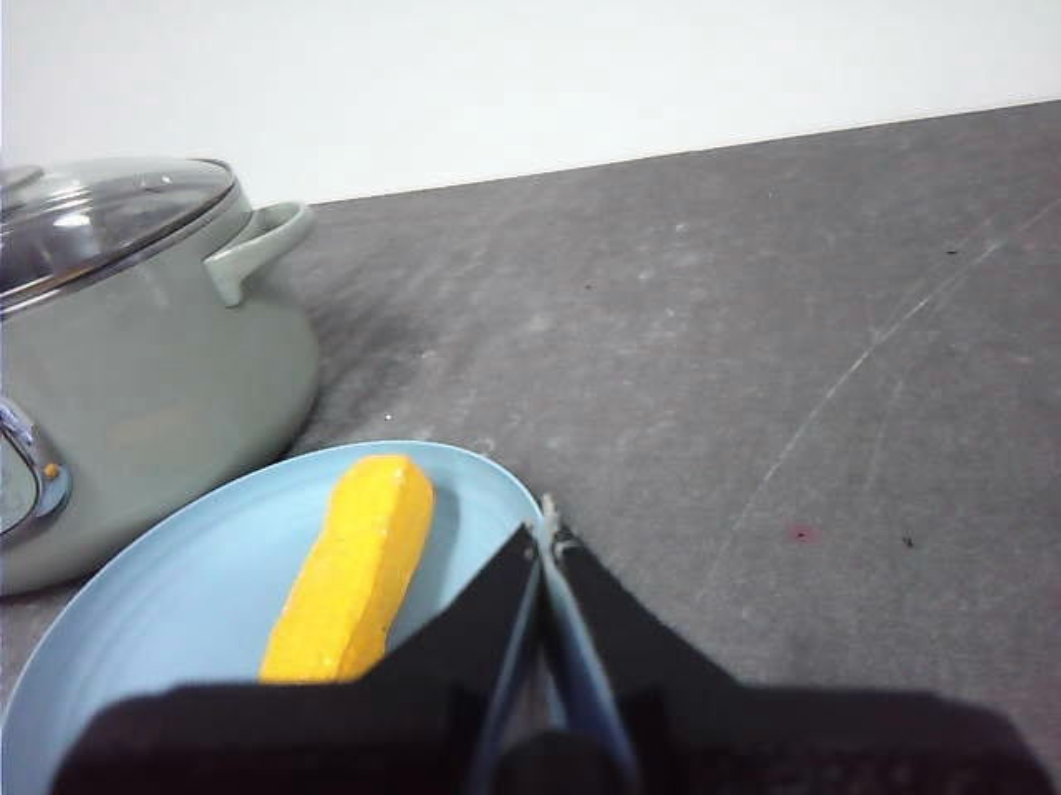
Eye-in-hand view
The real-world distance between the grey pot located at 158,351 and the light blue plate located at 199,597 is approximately 10.6 centimeters.
